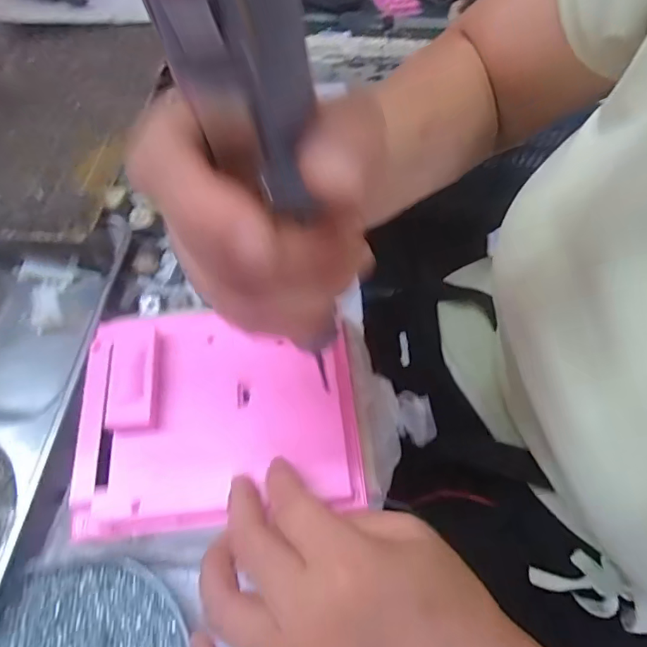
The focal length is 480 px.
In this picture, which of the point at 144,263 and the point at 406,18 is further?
the point at 406,18

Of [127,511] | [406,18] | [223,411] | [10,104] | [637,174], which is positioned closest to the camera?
[637,174]

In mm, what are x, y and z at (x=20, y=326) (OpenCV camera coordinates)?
(-226, 2, 356)

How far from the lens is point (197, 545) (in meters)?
0.268

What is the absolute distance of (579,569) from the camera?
0.326 meters

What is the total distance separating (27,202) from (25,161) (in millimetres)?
50

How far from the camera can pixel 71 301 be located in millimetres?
376

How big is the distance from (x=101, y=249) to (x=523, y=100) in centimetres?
33.2

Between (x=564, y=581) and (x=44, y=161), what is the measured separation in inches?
19.92

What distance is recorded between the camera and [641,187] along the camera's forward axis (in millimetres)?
196

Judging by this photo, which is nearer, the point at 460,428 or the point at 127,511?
the point at 127,511

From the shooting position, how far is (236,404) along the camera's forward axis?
0.931ft

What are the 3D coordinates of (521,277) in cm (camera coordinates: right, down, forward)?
(10.5, -2.4, 25.3)

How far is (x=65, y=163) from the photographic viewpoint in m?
0.394

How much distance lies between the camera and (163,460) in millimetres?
263

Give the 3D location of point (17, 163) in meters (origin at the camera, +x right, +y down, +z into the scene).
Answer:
(-0.249, -0.130, 0.389)

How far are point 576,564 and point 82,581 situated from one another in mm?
315

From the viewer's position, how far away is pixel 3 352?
34.6cm

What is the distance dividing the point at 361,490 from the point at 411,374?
0.596 feet

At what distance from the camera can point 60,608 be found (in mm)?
265

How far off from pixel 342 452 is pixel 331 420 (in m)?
0.020

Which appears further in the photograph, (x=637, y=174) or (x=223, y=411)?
(x=223, y=411)

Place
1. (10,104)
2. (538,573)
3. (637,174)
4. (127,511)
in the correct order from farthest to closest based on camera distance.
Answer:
1. (10,104)
2. (538,573)
3. (127,511)
4. (637,174)
